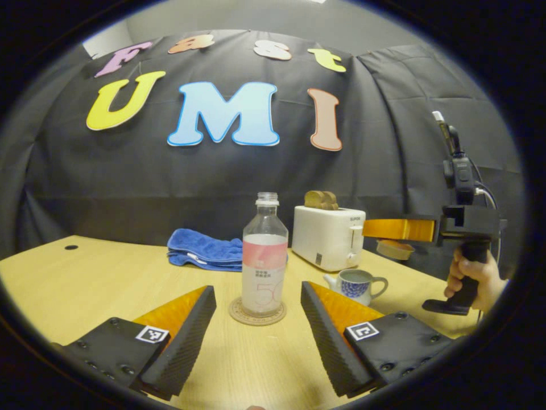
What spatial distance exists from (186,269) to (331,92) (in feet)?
2.957

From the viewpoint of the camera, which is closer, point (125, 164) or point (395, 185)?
point (125, 164)

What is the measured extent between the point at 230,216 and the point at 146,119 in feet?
1.718

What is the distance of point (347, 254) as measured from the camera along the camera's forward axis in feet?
1.346

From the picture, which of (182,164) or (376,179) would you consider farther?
(376,179)

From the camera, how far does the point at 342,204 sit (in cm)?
63.0

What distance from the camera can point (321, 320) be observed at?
3.32 inches

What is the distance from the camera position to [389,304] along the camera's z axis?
228 mm

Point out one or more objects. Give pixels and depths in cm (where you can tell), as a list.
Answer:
- open teapot (357, 283)
- white toaster (329, 236): 39.7 cm
- upright water bottle (264, 256)
- round coaster (257, 320): 21.2 cm
- folded blue towel (206, 250): 45.1 cm
- light wooden desk (87, 279)

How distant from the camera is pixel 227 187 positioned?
1.760 feet

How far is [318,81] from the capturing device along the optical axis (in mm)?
608

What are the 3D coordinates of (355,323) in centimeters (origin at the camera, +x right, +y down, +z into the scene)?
(4.9, 7.4, 7.3)

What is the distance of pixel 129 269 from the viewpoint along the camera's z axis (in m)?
0.308

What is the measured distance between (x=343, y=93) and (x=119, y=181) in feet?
3.287

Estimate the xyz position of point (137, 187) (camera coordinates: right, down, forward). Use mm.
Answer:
(-448, -73, 483)

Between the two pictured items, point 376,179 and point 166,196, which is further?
point 376,179

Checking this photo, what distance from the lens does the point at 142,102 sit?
46.5 cm

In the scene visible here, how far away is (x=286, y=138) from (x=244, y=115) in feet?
0.551
